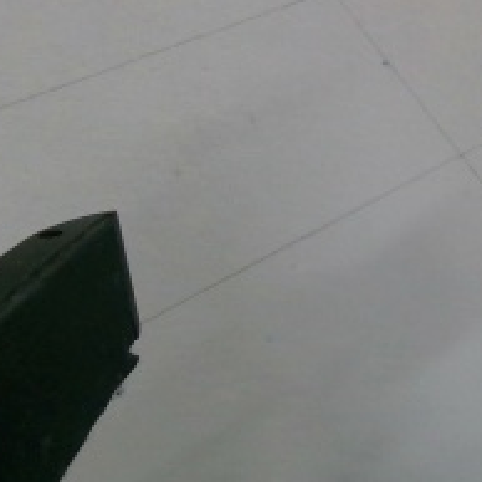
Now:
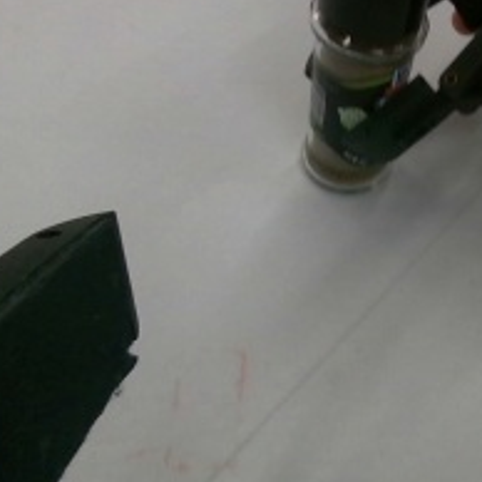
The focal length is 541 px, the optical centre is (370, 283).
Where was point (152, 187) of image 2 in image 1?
out of view
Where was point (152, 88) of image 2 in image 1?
out of view
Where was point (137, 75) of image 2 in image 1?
out of view
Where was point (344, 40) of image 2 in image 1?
out of view
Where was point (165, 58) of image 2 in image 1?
out of view
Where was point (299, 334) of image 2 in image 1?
out of view
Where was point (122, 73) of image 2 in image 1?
out of view
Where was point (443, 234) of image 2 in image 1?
out of view
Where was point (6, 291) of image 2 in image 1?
on the gripper
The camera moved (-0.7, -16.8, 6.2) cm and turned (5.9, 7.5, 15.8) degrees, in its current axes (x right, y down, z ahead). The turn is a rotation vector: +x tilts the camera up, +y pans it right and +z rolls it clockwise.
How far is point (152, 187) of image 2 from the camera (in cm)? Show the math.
Match in image 1: out of view, so can't triangulate
Depth: about 23.2 cm
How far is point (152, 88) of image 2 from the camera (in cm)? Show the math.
Match in image 1: out of view, so can't triangulate
Depth: about 25.9 cm
